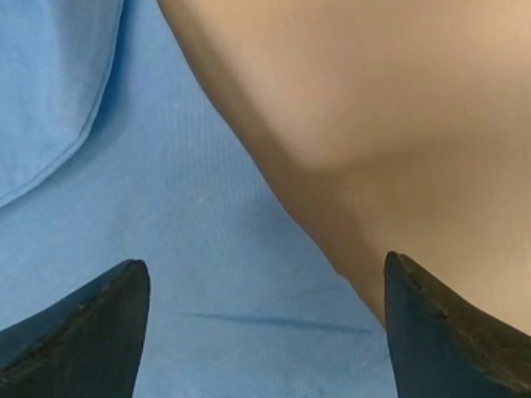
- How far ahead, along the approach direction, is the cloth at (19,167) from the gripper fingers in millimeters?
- ~54 millimetres
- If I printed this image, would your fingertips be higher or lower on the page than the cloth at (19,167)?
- lower
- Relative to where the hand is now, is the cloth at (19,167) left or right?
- left
